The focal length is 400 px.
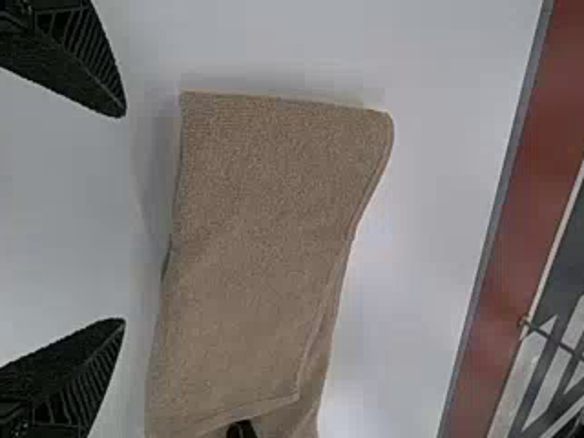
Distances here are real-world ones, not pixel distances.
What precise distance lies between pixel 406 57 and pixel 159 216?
24.5cm

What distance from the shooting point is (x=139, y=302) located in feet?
0.981

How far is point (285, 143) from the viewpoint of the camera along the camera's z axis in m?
0.291

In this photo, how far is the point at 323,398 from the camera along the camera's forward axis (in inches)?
19.71

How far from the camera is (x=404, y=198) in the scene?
42.1cm

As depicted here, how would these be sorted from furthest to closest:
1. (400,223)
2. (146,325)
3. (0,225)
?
(400,223), (146,325), (0,225)

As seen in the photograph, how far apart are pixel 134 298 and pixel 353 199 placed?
0.638 feet

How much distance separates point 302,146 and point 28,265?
0.659 ft

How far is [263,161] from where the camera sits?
28.8cm

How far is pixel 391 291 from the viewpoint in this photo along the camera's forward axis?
482 millimetres

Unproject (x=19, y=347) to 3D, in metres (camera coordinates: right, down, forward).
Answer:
(-0.185, 0.087, 0.262)

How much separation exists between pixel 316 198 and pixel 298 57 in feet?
0.360

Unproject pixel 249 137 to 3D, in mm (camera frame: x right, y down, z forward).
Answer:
(-30, -56, 273)

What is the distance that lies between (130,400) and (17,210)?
19.3 cm

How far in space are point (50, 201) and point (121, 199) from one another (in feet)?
0.136

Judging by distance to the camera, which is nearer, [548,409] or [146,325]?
[146,325]

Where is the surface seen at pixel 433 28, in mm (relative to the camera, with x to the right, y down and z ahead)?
(123, -166, 344)

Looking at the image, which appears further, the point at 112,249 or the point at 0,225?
the point at 112,249

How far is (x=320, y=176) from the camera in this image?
1.048 feet

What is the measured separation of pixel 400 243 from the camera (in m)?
0.451

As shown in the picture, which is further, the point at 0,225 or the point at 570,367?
the point at 570,367

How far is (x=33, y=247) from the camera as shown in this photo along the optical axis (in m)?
0.241

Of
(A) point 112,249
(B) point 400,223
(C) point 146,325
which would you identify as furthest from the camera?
(B) point 400,223
